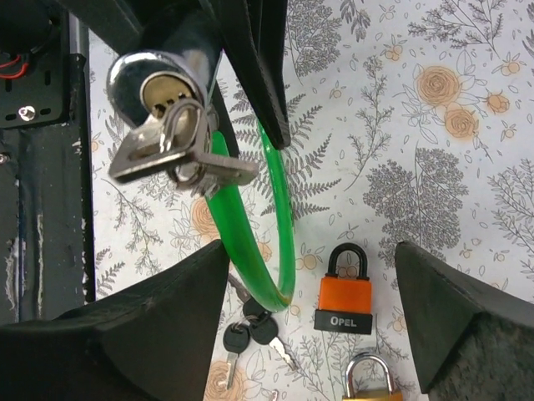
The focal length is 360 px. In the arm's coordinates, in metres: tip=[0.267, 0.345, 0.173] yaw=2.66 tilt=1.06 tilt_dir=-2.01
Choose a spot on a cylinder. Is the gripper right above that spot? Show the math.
Cylinder: at (10, 22)
Where the gripper would land: (326, 261)
Error right in the picture: about -0.283 m
Error up in the picture: about 0.211 m
Picture right, in the arm's axes = (cos(yaw), sin(yaw)) = (cos(2.66), sin(2.66)) = (-0.886, 0.463)
Picture up, in the arm's axes = (-sin(yaw), cos(yaw)) = (-0.463, -0.886)
Move = error right * picture right + error up * picture up = -0.283 * (-0.886, 0.463) + 0.211 * (-0.463, -0.886) = (0.153, -0.318) m
Target = tip + move = (0.267, 0.345) + (0.153, -0.318) = (0.420, 0.027) m
Distance to move = sqrt(0.153^2 + (-0.318)^2) = 0.353 m
Lined up (within 0.02 m)? 0.353 >= 0.02, so no
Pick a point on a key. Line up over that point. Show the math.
Key: at (236, 336)
Where the gripper would land: (326, 261)
Error right in the picture: about -0.077 m
Error up in the picture: about -0.063 m
Picture right, in the arm's axes = (cos(yaw), sin(yaw)) = (cos(2.66), sin(2.66)) = (-0.886, 0.463)
Picture up, in the arm's axes = (-sin(yaw), cos(yaw)) = (-0.463, -0.886)
Move = error right * picture right + error up * picture up = -0.077 * (-0.886, 0.463) + (-0.063) * (-0.463, -0.886) = (0.097, 0.020) m
Target = tip + move = (0.267, 0.345) + (0.097, 0.020) = (0.364, 0.365) m
Distance to move = sqrt(0.097^2 + 0.020^2) = 0.099 m
Already lined up (within 0.02 m)? 0.099 >= 0.02, so no
